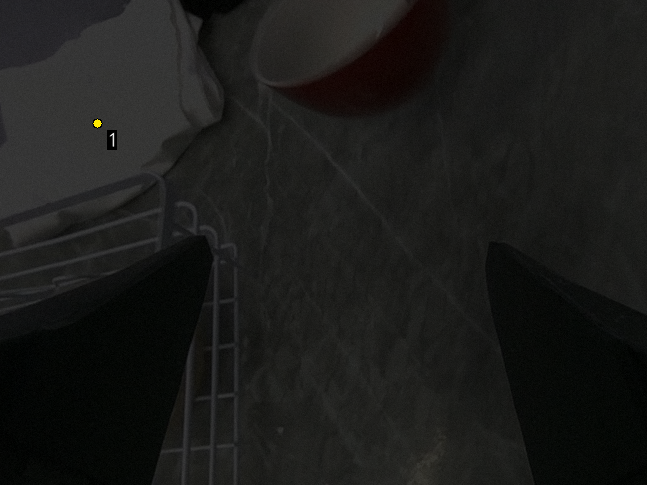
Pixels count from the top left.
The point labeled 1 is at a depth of 45 cm.
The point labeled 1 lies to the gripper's left.
